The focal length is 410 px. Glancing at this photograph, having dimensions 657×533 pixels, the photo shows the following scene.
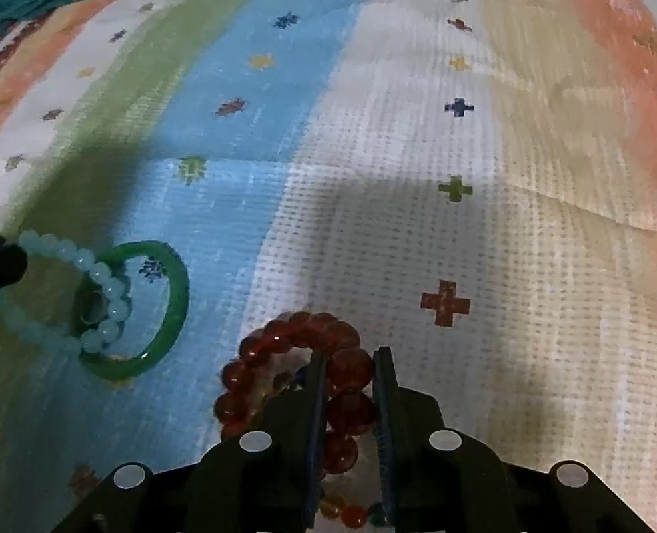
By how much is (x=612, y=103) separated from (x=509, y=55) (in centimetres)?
8.0

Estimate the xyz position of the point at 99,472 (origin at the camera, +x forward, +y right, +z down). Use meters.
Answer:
(0.148, -0.105, 0.093)

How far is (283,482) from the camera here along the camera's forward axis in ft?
0.230

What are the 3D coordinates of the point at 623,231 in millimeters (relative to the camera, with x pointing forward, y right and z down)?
(164, 145, -18)

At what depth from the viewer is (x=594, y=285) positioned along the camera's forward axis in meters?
0.154

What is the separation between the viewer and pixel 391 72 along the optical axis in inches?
9.36

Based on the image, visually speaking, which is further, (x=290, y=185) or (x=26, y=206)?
(x=26, y=206)

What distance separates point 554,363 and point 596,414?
1.14 inches

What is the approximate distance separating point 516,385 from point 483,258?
5.7cm

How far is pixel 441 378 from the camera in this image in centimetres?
14.8

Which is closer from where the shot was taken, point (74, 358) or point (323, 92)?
point (74, 358)

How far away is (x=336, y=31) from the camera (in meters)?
0.274

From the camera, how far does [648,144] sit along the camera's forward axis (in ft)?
0.621

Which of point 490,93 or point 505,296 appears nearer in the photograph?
point 505,296

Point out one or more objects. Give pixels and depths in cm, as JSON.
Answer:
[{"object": "red beads", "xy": [292, 338], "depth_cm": 13.3}, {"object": "pale beads", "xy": [105, 291], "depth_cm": 19.1}]

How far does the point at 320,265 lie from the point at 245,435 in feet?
0.351

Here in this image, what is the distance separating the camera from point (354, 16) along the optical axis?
0.283m

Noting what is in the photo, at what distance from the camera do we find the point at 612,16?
0.272 metres
